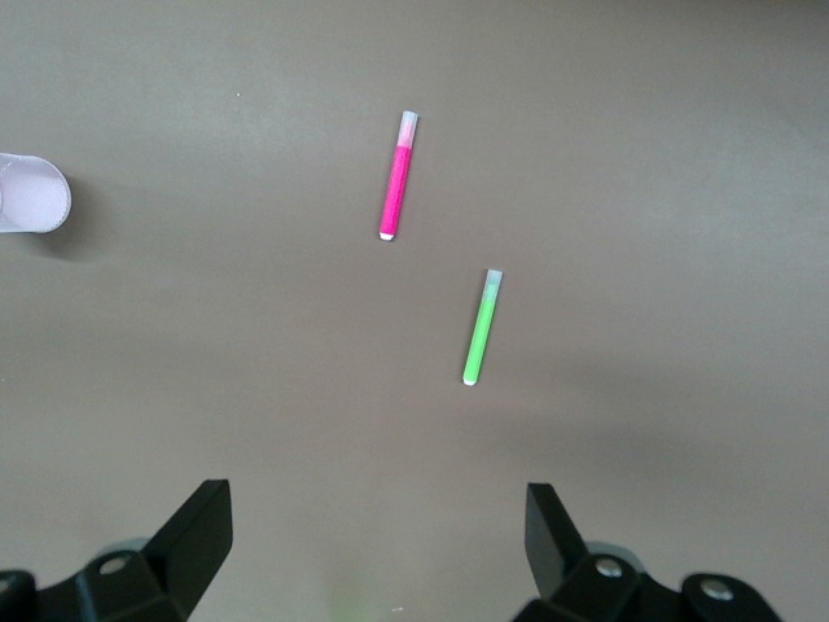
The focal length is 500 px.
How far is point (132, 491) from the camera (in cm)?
61.6
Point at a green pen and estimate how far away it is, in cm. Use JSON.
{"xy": [494, 275], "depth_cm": 54.6}
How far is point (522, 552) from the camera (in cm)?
61.5
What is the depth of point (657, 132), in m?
0.517
